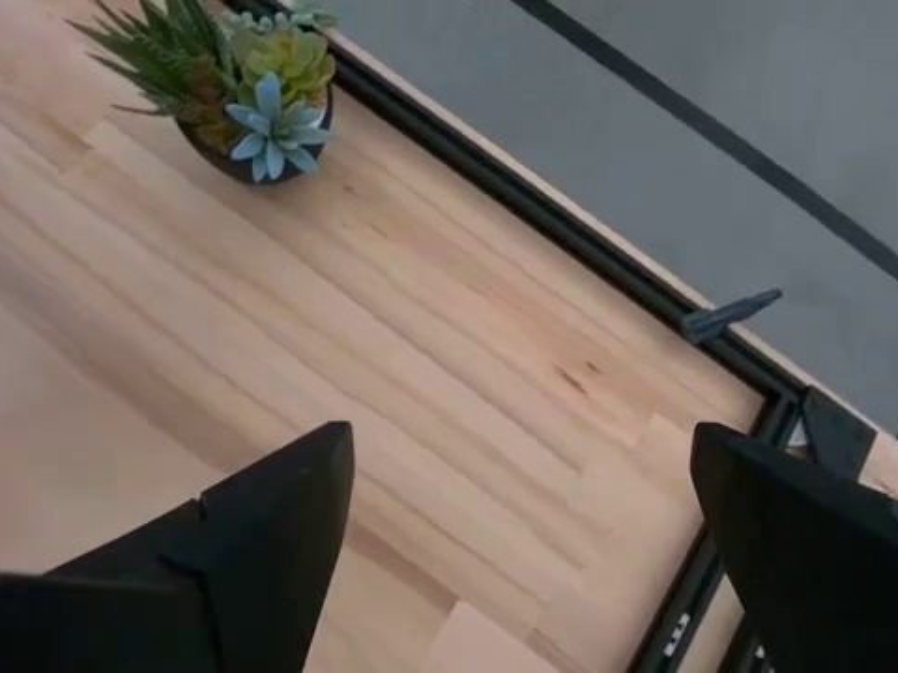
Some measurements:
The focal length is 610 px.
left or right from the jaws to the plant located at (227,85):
left
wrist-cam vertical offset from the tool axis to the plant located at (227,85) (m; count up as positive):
+0.073
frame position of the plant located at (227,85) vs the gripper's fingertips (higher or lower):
higher
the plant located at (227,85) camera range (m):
0.353
